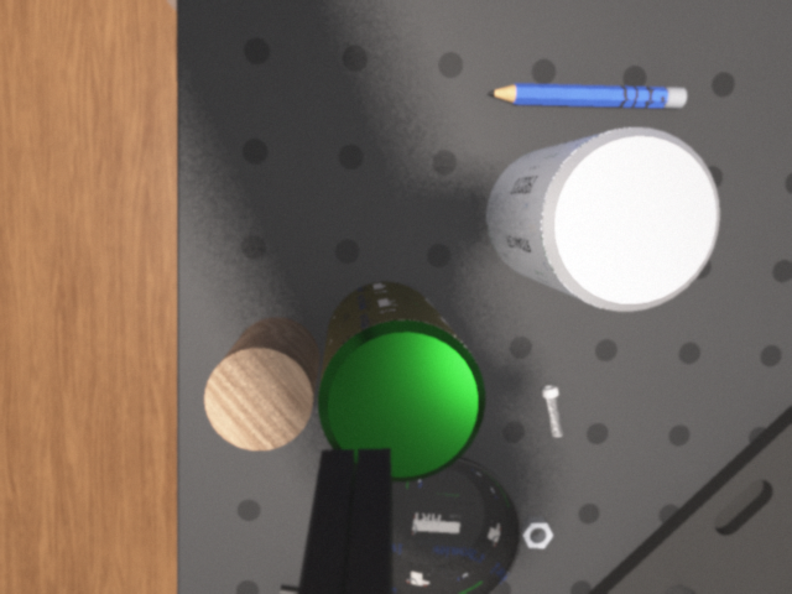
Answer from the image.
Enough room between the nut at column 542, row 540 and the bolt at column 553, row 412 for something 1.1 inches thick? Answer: yes
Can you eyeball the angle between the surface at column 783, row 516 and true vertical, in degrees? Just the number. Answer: 90
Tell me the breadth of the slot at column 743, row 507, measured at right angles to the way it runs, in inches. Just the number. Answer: 0.7
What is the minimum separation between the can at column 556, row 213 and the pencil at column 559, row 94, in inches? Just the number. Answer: 0.9
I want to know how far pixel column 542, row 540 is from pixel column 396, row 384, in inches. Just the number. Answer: 8.0
